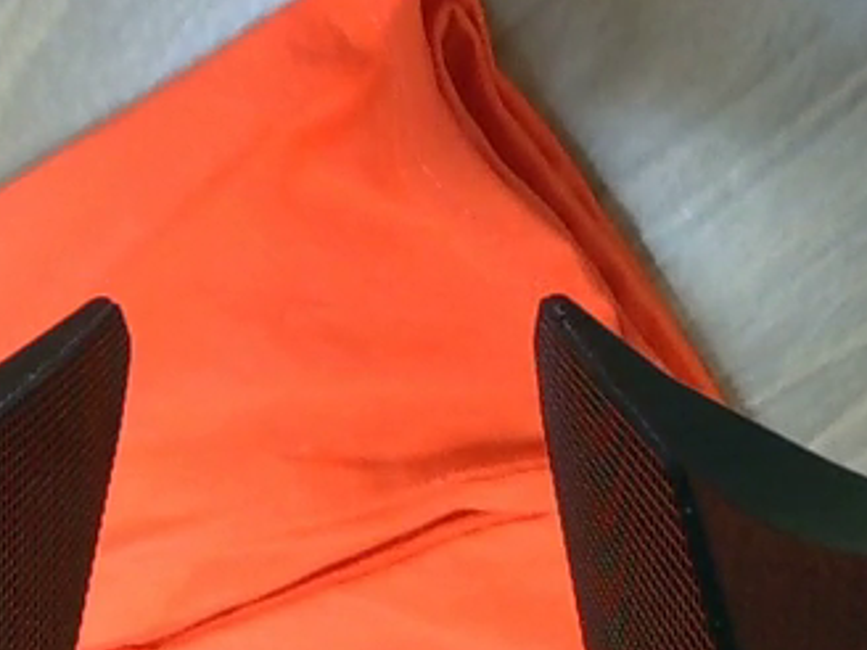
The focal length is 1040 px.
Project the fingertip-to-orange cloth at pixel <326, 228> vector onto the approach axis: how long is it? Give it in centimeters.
About 4.2cm.
